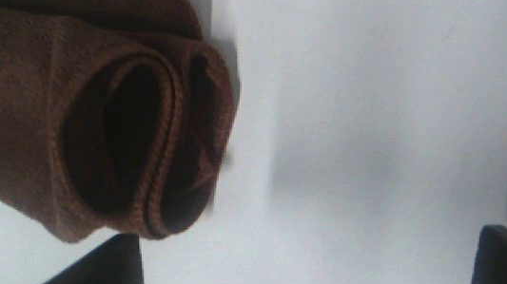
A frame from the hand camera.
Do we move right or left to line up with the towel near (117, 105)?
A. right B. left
B.
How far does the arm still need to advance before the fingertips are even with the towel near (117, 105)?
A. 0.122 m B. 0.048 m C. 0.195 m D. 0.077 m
B.
